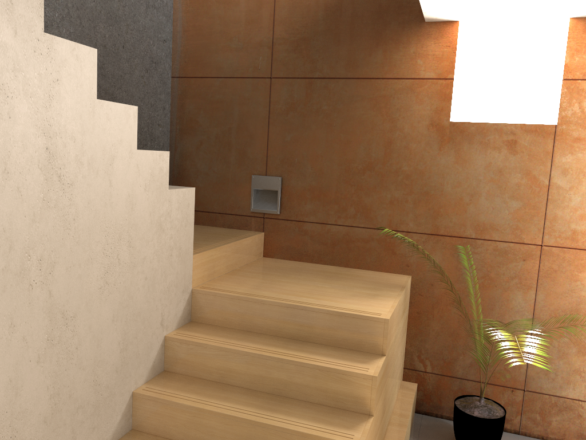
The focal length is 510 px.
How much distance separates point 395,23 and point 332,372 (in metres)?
2.19

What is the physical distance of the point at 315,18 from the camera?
3.36 meters

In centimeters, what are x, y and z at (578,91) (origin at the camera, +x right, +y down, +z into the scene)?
(163, -73, 291)

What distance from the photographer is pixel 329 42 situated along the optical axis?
11.0 ft

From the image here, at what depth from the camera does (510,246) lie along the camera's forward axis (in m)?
3.11

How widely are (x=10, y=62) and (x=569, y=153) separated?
112 inches

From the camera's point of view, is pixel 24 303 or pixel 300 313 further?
pixel 300 313

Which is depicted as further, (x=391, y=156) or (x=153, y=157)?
(x=391, y=156)

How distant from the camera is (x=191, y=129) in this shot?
3736 millimetres

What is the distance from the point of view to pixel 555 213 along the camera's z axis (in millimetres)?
3008

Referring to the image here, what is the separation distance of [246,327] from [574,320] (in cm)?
196

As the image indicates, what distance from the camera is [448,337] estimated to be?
3.28 metres

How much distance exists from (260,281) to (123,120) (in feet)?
4.18

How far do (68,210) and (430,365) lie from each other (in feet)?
8.18

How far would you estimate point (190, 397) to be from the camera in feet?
7.43

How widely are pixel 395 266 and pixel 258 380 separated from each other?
1.37 meters

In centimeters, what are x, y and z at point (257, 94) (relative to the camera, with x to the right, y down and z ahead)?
(-25, -87, 354)

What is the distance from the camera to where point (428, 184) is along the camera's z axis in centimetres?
323

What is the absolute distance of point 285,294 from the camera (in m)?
2.71

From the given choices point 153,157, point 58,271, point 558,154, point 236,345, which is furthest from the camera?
point 558,154

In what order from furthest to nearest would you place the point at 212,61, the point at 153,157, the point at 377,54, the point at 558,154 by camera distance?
the point at 212,61, the point at 377,54, the point at 558,154, the point at 153,157

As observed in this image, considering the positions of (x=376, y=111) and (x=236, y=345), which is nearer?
(x=236, y=345)

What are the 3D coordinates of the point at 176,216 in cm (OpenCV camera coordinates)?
(-57, -2, 250)
